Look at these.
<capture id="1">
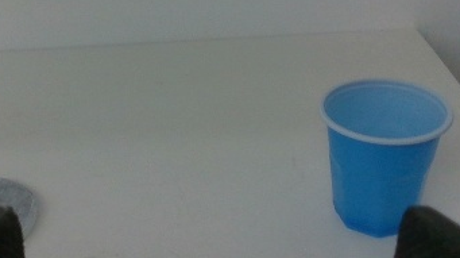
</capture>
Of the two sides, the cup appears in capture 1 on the right.
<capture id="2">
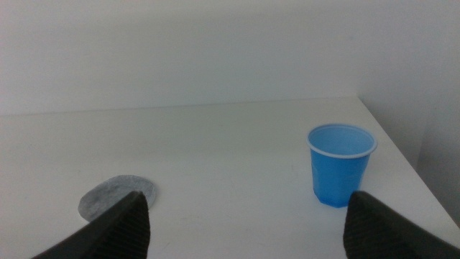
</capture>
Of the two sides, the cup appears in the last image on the right.
